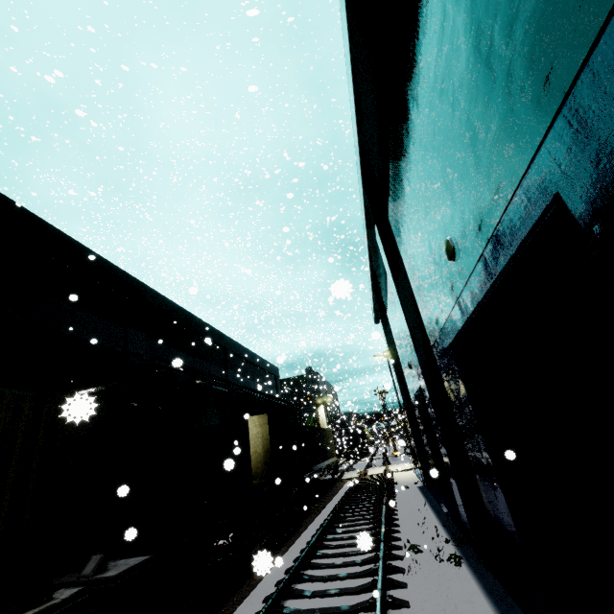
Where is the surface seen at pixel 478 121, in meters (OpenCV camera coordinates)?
(2.08, -2.26, 3.73)

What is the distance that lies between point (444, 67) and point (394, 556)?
390 inches

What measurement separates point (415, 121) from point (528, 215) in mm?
3776

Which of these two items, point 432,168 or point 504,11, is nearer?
point 504,11

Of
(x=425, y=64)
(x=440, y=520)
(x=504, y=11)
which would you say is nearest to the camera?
(x=504, y=11)

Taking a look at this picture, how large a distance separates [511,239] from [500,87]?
1589mm

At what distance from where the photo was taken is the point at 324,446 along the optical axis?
79.3ft

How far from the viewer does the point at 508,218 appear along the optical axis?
3576 mm

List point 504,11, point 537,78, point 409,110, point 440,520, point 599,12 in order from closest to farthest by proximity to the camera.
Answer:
1. point 599,12
2. point 537,78
3. point 504,11
4. point 409,110
5. point 440,520

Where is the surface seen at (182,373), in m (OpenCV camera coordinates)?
(-2.99, 1.61, 7.40)

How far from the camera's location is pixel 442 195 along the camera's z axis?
17.9ft

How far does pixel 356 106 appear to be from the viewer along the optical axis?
733 centimetres

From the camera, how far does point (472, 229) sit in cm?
460

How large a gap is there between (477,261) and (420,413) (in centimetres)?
1313

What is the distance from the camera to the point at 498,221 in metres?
3.82

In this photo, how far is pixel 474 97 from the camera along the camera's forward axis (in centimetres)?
369

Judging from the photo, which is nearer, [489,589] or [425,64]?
[425,64]

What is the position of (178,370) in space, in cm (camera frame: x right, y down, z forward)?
(-304, 151, 728)

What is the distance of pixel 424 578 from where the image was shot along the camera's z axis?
6438 mm

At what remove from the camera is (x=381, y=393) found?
48125 mm

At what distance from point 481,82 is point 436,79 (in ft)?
4.56

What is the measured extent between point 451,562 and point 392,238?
9.08 metres

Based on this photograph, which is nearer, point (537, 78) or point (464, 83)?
point (537, 78)
